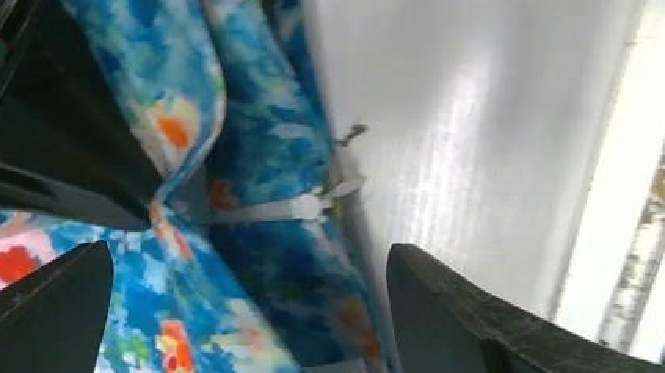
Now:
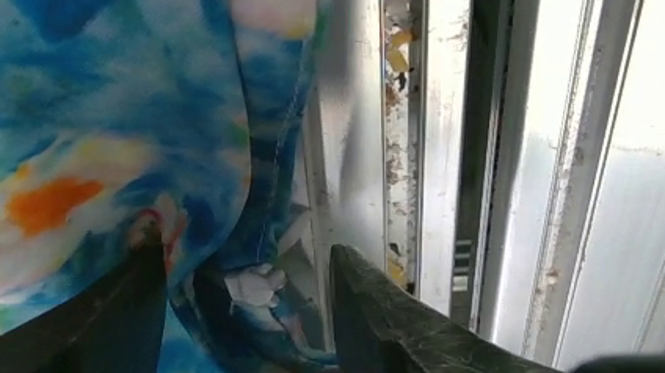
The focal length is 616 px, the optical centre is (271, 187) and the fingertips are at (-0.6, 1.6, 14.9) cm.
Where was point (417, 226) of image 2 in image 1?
[632, 331]
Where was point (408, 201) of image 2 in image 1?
[631, 308]
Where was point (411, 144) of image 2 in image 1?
[650, 261]
